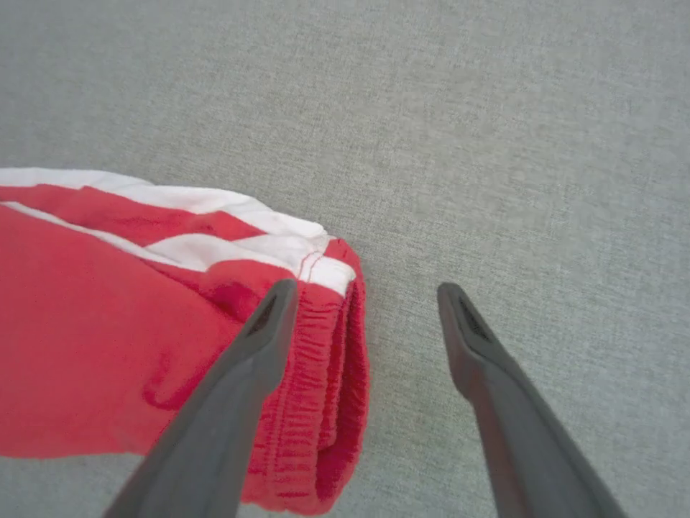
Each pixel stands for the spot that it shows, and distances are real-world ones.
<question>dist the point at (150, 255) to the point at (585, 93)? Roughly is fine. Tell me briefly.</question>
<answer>approx 22 centimeters</answer>
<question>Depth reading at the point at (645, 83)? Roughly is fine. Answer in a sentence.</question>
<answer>Its depth is about 17 centimeters.</answer>
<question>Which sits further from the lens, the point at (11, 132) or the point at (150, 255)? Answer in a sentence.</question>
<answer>I think the point at (11, 132).</answer>
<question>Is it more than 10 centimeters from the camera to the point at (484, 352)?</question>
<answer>No</answer>
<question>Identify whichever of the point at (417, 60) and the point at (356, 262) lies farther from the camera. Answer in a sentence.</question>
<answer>The point at (417, 60) sits farther back.</answer>
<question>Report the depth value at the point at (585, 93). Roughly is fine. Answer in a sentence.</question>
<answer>It's about 17 centimeters away.</answer>
